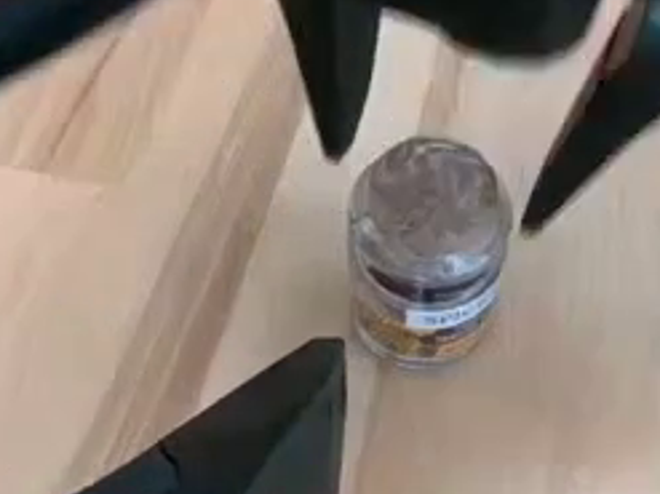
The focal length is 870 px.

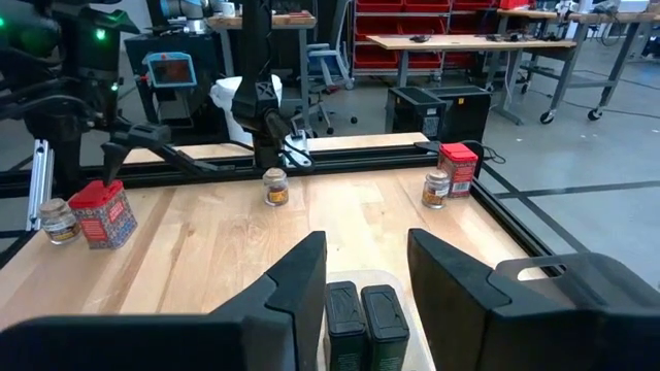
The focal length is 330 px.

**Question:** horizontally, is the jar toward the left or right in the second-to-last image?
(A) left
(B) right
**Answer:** (B)

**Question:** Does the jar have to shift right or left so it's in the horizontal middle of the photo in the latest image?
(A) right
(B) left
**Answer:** (A)

